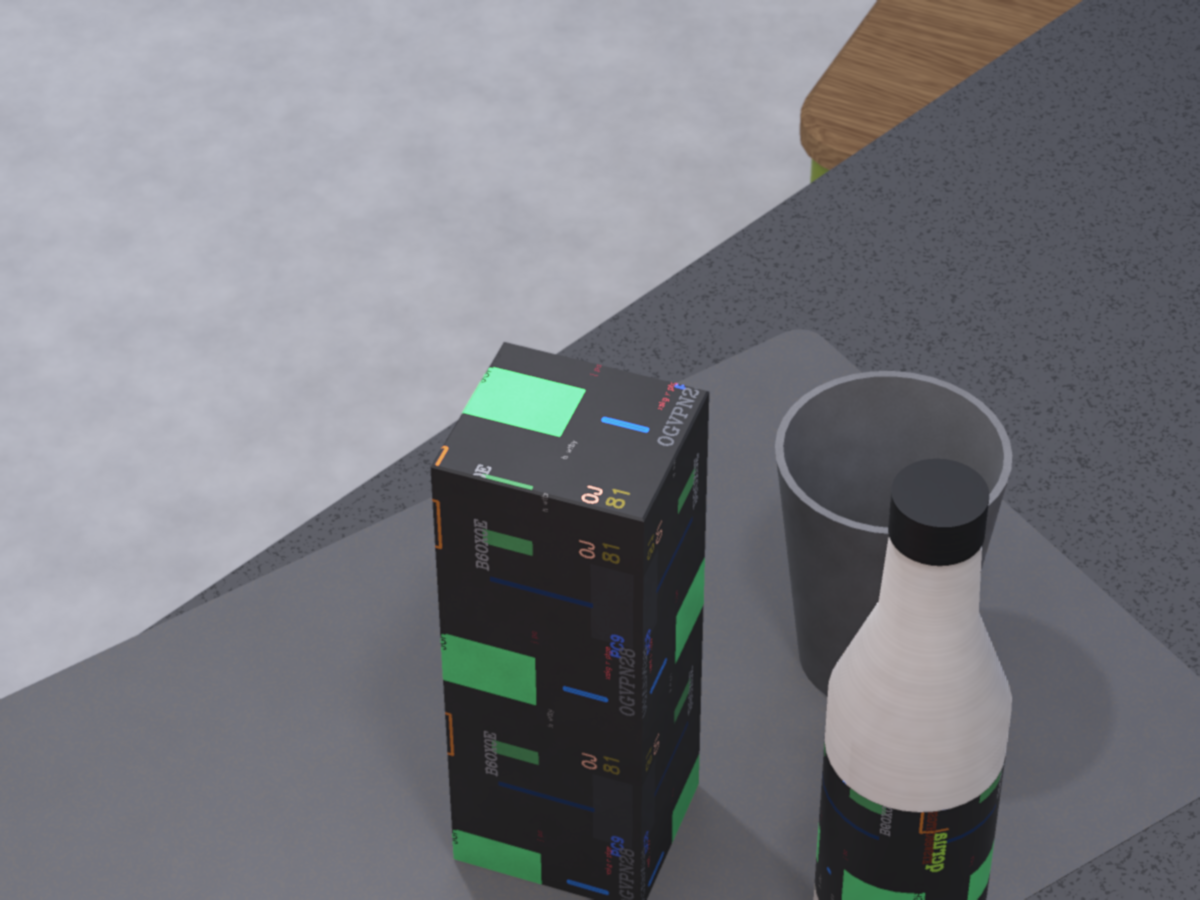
[INFO] estimated 3D distance, the box seen at (572,619) to the bottle seen at (917,711): 12 centimeters.
[INFO] the point at (679,787) depth estimate: 112 centimeters.
[INFO] the point at (955,18) distance from the point at (635,527): 115 centimeters.
[INFO] depth at the box seen at (572,619): 101 centimeters.
[INFO] the bottle seen at (917,711) z distance from camera: 97 centimeters.
[INFO] proximity winner the point at (707,550) vs the point at (520,373): The point at (520,373).
